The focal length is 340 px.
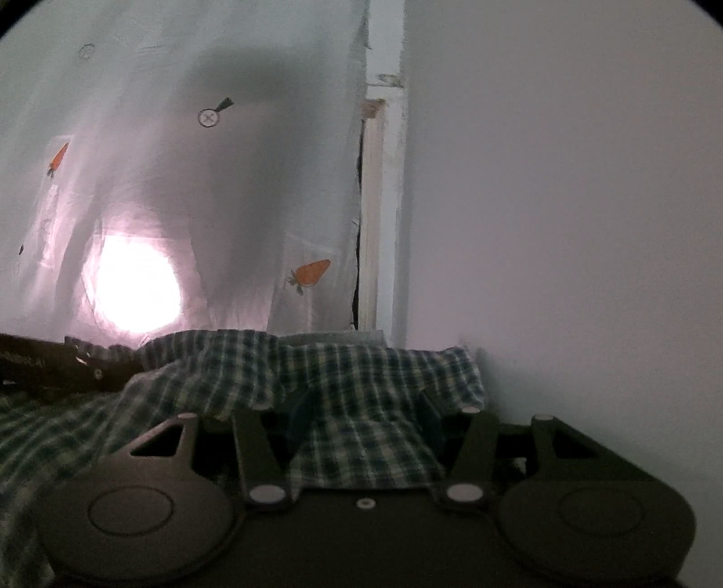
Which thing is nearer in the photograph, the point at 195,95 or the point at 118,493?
the point at 118,493

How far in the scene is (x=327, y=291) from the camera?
1.433 feet

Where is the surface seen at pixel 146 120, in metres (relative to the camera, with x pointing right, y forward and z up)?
(-0.300, 0.322, 0.262)

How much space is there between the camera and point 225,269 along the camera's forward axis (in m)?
0.419

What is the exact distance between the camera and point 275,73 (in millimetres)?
330

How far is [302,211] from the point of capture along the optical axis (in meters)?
0.403

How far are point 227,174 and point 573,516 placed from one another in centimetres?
44.7

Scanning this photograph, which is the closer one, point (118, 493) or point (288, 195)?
point (118, 493)

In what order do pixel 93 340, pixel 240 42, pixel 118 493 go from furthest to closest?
pixel 93 340, pixel 240 42, pixel 118 493

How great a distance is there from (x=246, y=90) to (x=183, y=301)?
0.301m

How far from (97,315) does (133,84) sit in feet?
1.160

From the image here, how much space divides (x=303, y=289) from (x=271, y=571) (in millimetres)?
410

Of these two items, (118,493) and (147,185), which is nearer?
(118,493)

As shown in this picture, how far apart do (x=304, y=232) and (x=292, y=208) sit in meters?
0.035

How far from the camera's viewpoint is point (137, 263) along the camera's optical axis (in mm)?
395

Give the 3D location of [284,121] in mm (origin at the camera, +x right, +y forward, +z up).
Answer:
(-104, 357, 238)

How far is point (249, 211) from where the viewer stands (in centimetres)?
39.5

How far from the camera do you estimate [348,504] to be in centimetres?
5.4

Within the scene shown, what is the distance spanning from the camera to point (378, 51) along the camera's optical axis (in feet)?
1.091

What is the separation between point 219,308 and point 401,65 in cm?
40.8

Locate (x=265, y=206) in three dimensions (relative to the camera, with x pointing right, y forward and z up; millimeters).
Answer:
(-131, 396, 136)

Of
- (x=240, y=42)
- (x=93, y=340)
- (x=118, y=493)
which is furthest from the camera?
(x=93, y=340)

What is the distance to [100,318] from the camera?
1.339 ft
